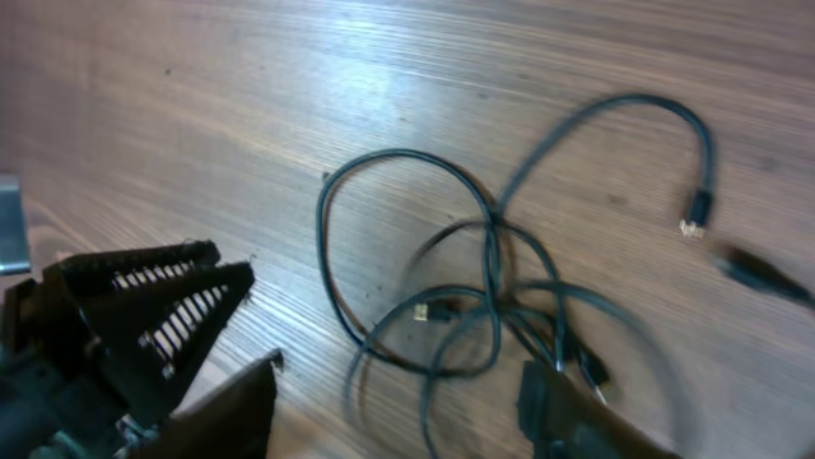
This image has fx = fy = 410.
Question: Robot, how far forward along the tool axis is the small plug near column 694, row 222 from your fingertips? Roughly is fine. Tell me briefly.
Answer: Estimated 166 mm.

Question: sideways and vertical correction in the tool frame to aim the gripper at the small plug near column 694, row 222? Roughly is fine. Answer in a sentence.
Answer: It's 183 mm right and 33 mm down.

